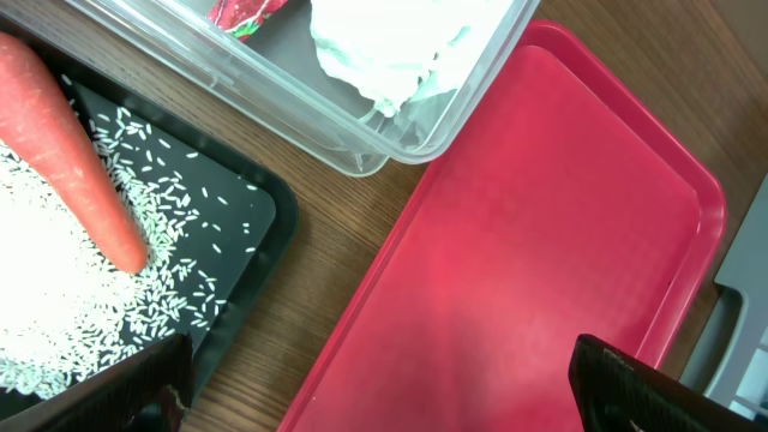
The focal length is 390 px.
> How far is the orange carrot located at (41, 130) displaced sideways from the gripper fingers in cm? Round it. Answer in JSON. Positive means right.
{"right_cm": -17}
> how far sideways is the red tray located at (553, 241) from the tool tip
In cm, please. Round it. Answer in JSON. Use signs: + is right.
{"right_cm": 14}
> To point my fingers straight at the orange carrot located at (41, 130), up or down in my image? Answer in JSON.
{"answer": "up"}
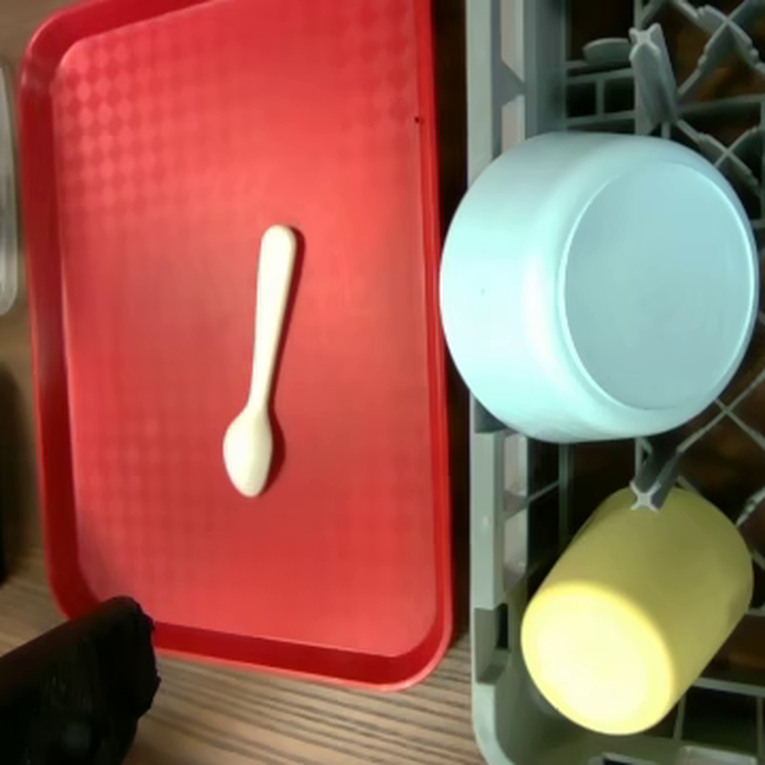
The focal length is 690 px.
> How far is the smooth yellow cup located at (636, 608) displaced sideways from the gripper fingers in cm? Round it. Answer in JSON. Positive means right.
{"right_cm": 5}
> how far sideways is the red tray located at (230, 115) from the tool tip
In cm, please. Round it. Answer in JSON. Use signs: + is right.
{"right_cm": -14}
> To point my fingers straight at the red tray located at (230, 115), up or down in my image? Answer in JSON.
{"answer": "up"}
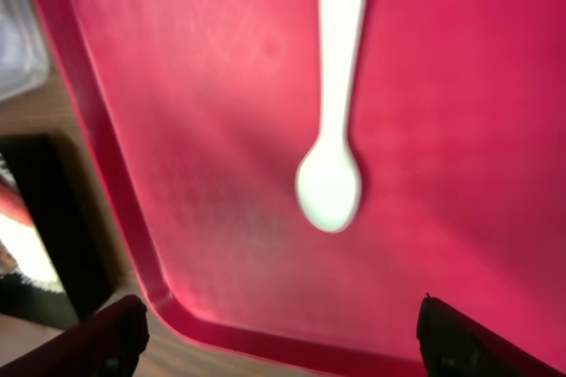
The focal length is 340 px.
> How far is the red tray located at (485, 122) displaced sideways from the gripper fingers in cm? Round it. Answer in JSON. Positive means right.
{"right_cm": 9}
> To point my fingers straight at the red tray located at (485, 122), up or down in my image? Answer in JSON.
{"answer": "up"}
